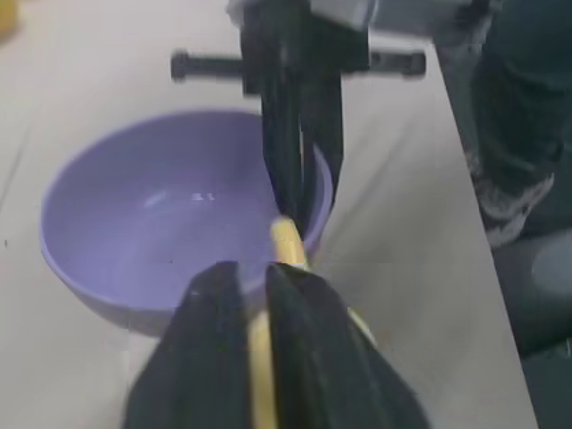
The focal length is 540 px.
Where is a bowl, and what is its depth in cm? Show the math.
Pixel: (169, 199)
Edge pixels: (41, 247), (274, 204)
Size in pixels = sqrt((274 - 41)^2 + (247 - 204)^2) = 237 px
Physical size ≈ 10.0 cm
Distance = focal length * physical size / size in pixels = 540 * 10.0 / 237 = 22.8 cm
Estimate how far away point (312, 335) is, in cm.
6.9
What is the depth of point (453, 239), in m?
0.397
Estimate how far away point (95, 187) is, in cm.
24.3
